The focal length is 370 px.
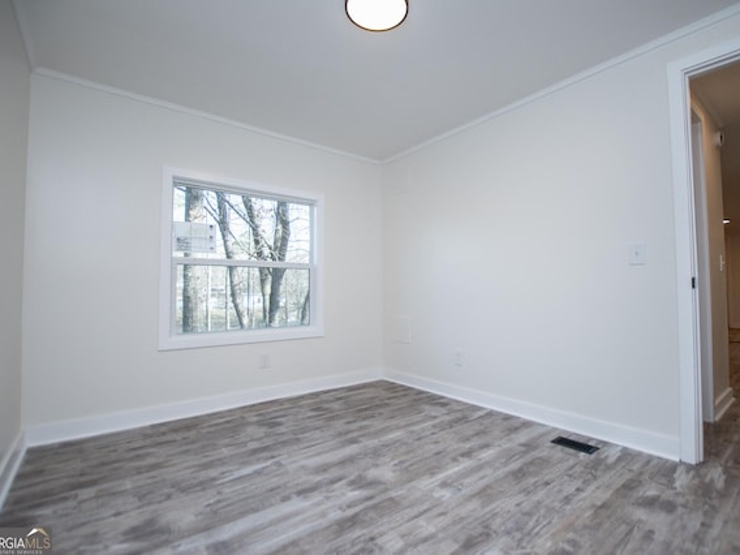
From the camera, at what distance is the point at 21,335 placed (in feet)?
8.09

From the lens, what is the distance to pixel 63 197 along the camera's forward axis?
2.66 meters

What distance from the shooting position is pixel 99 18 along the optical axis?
2.15 meters

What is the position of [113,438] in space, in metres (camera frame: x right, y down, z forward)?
(-1.75, 1.11, 2.62)

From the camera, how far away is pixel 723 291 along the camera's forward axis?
3240mm

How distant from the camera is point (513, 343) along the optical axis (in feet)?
9.65

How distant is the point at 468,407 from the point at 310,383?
1.56 metres

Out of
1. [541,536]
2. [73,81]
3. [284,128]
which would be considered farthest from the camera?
[284,128]

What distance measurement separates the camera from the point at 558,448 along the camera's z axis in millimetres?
2265

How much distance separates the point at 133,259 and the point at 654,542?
348 cm

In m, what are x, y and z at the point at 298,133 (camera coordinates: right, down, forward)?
(-0.68, -1.40, 3.62)

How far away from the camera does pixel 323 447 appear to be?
2.39m

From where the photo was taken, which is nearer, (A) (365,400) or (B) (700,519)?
(B) (700,519)

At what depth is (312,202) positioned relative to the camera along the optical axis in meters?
3.93

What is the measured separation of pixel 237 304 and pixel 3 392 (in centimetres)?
166

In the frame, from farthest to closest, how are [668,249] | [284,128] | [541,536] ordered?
[284,128] > [668,249] > [541,536]

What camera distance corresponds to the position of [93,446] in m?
2.49

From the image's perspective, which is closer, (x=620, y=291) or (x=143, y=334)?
(x=620, y=291)

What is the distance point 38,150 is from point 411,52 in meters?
2.57

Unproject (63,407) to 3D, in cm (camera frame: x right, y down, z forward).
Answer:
(-208, 88, 261)

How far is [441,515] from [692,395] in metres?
1.61

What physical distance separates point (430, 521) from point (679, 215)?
214 centimetres

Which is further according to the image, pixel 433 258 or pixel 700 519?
pixel 433 258
